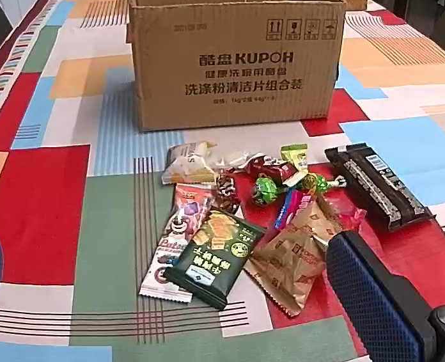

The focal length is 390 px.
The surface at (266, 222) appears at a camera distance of 36 cm.
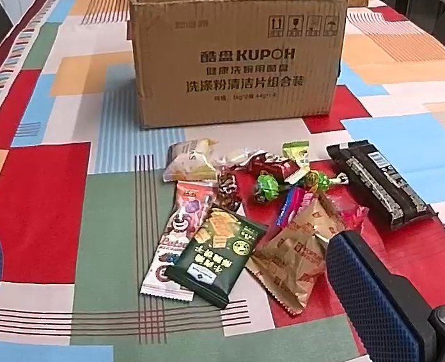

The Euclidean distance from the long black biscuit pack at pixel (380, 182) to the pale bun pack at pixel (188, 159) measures 19 cm.
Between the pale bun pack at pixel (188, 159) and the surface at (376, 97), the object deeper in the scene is the surface at (376, 97).
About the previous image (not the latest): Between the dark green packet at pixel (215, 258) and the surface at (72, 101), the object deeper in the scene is the surface at (72, 101).
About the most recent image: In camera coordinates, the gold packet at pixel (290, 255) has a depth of 29 cm.
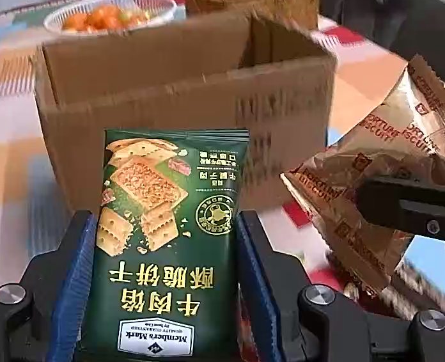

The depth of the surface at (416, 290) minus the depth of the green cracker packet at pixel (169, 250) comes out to 16 cm.
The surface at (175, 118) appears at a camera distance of 27 cm.
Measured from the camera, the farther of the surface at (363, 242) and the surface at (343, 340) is the surface at (363, 242).
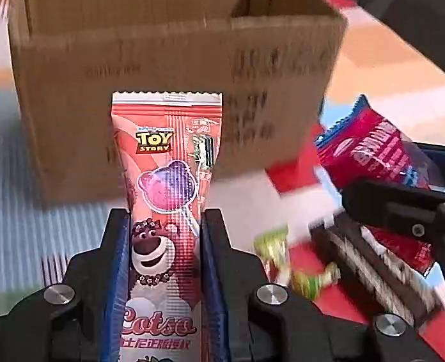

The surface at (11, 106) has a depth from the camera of 37 cm.
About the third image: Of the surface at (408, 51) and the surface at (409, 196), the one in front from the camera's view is the surface at (409, 196).
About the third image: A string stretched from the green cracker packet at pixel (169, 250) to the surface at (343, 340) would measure 6 cm.
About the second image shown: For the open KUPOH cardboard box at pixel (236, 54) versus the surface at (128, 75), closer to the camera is the open KUPOH cardboard box at pixel (236, 54).
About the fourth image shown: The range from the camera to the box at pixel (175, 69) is 23 cm.
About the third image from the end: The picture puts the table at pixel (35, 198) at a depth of 36 cm.
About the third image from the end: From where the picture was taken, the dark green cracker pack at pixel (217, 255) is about 30 cm away.
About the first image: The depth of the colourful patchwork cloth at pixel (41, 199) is 36 cm.
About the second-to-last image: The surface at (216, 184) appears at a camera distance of 13 cm.
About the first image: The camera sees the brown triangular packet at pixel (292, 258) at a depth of 29 cm.
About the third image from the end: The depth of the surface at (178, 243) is 32 cm.
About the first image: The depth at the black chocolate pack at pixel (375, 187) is 36 cm.
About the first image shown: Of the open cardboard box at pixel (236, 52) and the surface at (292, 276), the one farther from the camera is the open cardboard box at pixel (236, 52).
